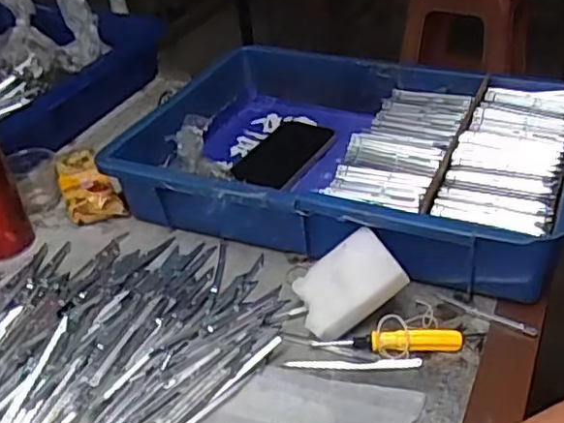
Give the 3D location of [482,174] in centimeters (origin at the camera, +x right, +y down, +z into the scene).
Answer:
(17.3, -3.2, 54.9)

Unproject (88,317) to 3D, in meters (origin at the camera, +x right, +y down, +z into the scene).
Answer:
(-0.150, 0.083, 0.519)

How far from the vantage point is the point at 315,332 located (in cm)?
49.8

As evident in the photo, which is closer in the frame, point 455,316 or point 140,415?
point 140,415

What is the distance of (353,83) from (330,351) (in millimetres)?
354

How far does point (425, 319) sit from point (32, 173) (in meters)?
0.418

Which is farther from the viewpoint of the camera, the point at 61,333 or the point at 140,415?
the point at 61,333

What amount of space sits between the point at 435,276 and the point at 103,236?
0.323m

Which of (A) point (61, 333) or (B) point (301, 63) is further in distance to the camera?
(B) point (301, 63)

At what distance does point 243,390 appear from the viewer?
18.51 inches

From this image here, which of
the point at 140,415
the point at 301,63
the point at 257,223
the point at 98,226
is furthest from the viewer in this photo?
the point at 301,63

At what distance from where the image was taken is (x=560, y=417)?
0.322 metres

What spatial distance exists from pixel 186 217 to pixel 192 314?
125 mm

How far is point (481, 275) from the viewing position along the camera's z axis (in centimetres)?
52.6

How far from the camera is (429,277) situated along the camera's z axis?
52.8cm

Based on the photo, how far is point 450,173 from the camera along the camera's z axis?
557 mm

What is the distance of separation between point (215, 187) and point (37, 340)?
0.182m

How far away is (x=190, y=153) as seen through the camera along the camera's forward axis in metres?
0.599

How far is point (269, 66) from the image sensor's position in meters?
0.773

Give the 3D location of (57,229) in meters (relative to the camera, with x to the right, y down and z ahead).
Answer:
(-0.218, 0.019, 0.661)

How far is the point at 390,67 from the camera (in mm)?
710

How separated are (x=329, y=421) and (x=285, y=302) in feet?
0.416

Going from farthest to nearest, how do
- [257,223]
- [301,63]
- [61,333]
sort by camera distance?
[301,63] > [257,223] > [61,333]
